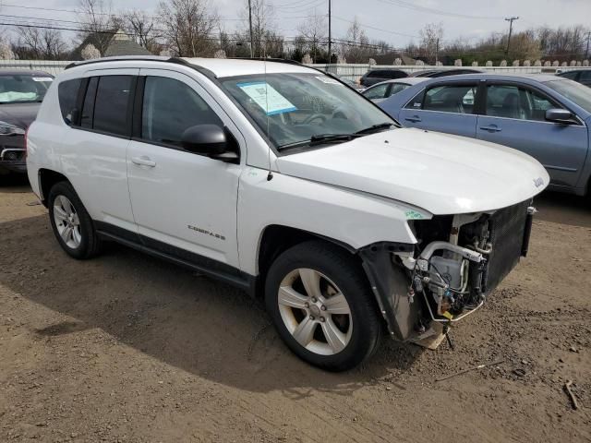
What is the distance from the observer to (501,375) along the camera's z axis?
2947 mm

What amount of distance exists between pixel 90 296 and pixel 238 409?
204 centimetres

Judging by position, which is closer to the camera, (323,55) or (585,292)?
(585,292)

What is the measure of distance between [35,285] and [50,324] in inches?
33.2

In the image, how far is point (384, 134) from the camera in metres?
3.64

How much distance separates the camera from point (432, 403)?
8.95 ft

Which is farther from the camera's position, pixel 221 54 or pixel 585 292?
pixel 221 54

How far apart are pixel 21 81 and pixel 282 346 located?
27.7 ft

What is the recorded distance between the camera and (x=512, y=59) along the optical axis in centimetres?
6075

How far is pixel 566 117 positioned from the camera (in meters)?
5.86

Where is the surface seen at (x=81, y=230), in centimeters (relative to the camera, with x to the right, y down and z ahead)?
(-206, 8, 466)

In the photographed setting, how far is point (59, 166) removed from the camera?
4.54 m

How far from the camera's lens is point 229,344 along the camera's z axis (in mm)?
3377

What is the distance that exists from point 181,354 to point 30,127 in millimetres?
3152

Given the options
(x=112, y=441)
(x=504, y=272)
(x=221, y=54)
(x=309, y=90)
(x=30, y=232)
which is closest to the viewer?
(x=112, y=441)

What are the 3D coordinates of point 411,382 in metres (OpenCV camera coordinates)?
(0.70, 0.97, 2.92)

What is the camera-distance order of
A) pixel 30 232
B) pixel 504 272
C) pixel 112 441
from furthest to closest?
1. pixel 30 232
2. pixel 504 272
3. pixel 112 441

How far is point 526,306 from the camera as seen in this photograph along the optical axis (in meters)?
3.73

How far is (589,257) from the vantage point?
462cm

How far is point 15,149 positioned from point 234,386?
6641 mm

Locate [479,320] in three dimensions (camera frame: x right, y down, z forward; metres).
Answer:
(1.35, 0.73, 3.55)

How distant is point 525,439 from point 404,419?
1.99 feet
